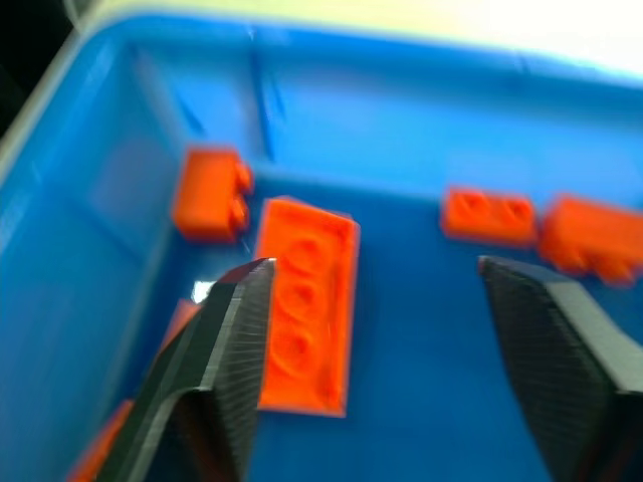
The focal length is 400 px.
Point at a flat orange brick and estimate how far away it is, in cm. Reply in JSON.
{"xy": [301, 310], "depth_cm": 13.1}
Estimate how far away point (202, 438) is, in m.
0.064
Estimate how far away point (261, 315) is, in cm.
8.7
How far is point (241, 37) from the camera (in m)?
0.116
